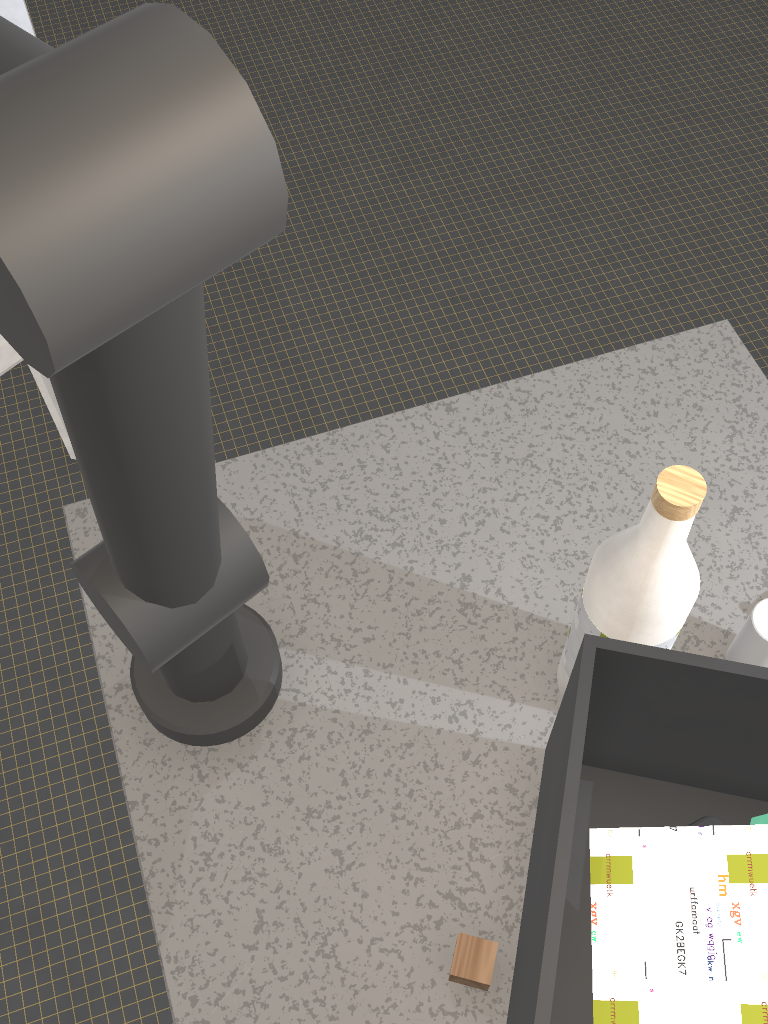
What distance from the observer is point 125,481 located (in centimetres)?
53.2

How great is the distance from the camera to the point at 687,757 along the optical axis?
31.88 inches

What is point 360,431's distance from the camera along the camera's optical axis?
104.8cm

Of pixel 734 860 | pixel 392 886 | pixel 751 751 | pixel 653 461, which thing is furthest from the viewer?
pixel 653 461

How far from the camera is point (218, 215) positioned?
371mm

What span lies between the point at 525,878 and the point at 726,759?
0.18 metres

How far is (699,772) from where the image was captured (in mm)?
830

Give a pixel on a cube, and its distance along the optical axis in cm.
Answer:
[473, 961], 76.9 cm

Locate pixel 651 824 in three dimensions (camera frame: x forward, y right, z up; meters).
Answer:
(0.844, 0.209, -0.244)

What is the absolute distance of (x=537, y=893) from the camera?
703 millimetres

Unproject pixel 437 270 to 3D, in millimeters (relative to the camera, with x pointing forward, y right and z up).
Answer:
(2335, 116, 522)

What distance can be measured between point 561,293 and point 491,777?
5.271 ft

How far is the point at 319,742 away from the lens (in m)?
0.89

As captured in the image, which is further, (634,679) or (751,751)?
(751,751)

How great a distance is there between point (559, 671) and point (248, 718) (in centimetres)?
25.9

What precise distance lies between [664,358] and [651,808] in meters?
0.46

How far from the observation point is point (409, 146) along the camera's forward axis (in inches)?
100.12
